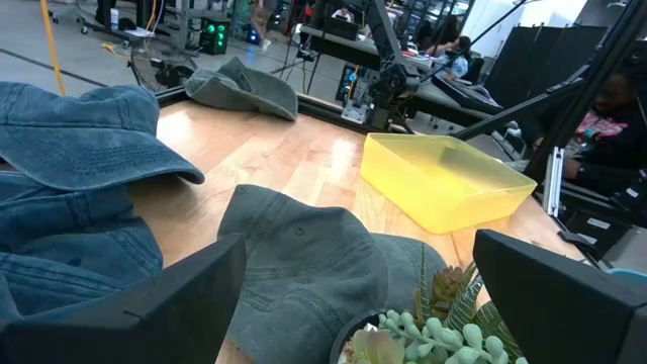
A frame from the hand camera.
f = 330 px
required lateral move for the small potted succulent: Right
the blue hat at x=79, y=143 forward distance from tips along the gripper's axis: 5.8in
the blue hat at x=79, y=143 L/R of the jaws: Left
depth to the small potted succulent: 5.7in
